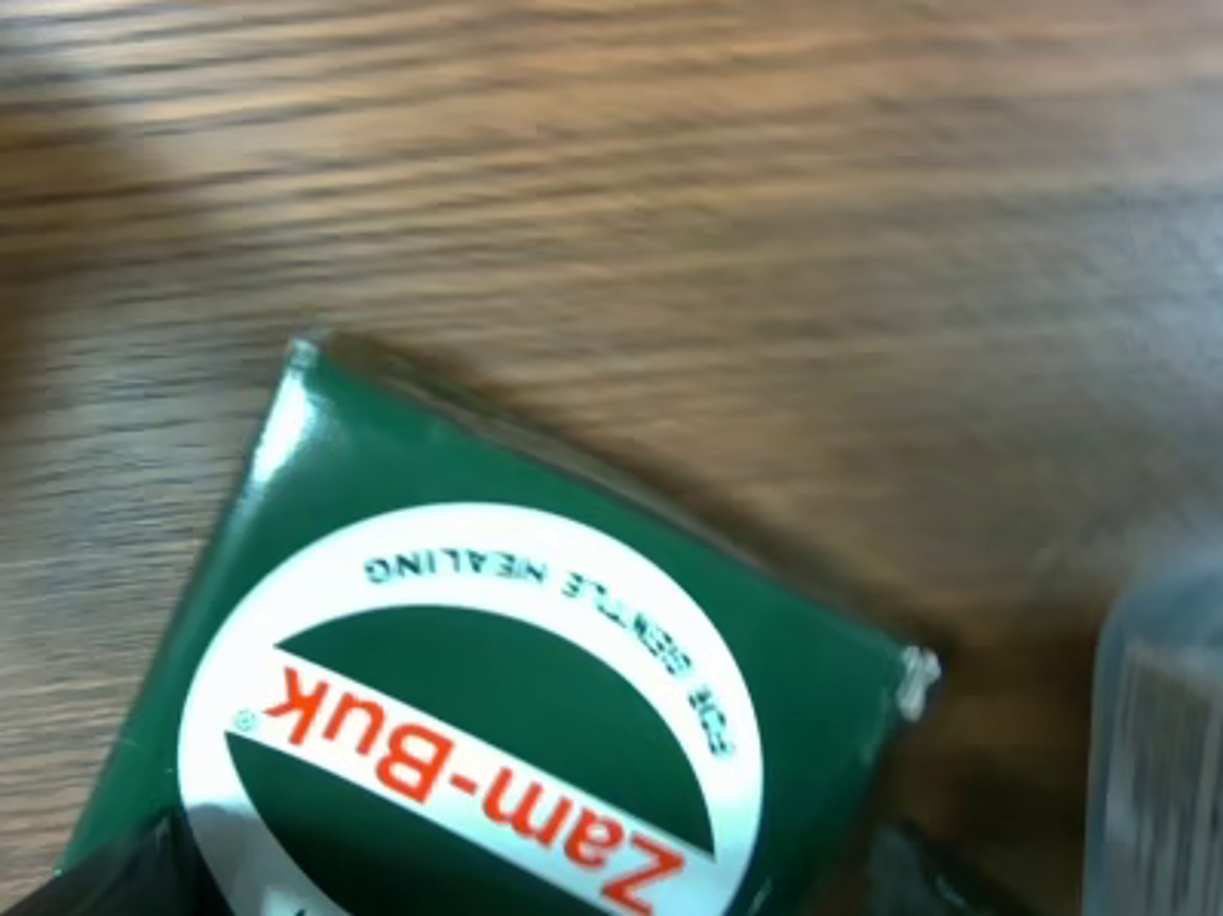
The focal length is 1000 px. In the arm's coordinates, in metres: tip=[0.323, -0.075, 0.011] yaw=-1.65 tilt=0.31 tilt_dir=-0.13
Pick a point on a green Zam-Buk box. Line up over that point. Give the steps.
Green Zam-Buk box: pixel (507, 727)
Where the gripper would land: (529, 865)
Error right in the picture ≈ -0.002 m
Error up in the picture ≈ 0.015 m
Picture right, in the arm's axes = (cos(yaw), sin(yaw)) = (cos(-1.65), sin(-1.65)) = (-0.079, -0.997)
Picture up, in the arm's axes = (-sin(yaw), cos(yaw)) = (0.997, -0.079)
Move = error right × picture right + error up × picture up = -0.002 × (-0.079, -0.997) + 0.015 × (0.997, -0.079) = (0.015, 0.001) m
New position = tip + move = (0.323, -0.075) + (0.015, 0.001) = (0.338, -0.074) m
Length of the move = √(0.015² + 0.001²) = 0.015 m
Lined up before the move (within 0.02 m)? 0.015 < 0.02, so yes
